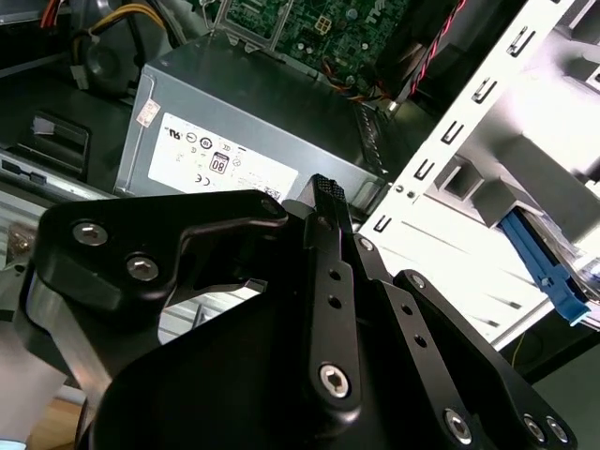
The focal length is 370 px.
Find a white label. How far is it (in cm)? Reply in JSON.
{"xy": [151, 108], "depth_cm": 19.2}
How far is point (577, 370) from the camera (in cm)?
164.8
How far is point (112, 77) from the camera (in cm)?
32.9
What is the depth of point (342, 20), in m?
0.281
